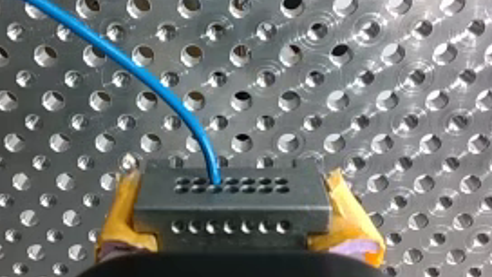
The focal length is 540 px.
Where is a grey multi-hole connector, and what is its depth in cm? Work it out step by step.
Position in the image: (259, 212)
Edge pixels: (134, 207), (329, 205)
Span in pixels = sqrt((329 - 134)**2 + (207 - 205)**2) = 195 px
Actual span ~ 4.1 cm
Depth = focal length * actual span / span in pixels = 540 * 4.1 / 195 = 11.4 cm
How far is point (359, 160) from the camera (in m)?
0.240
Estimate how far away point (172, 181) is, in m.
0.123
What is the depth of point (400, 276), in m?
0.265
